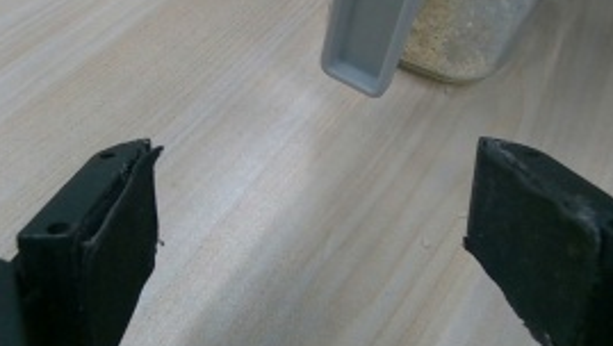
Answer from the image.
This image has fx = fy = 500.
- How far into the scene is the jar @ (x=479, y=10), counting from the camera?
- 16 cm
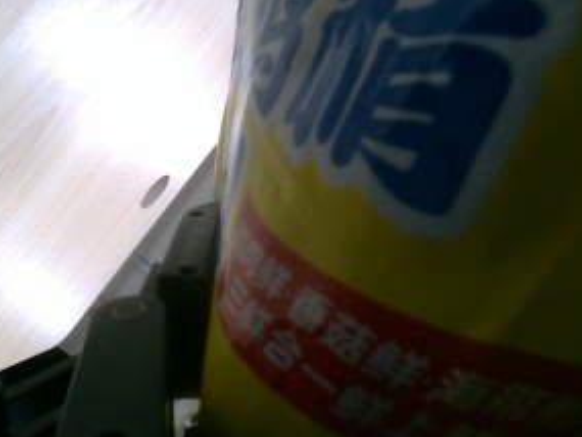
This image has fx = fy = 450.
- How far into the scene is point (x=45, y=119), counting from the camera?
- 24 cm
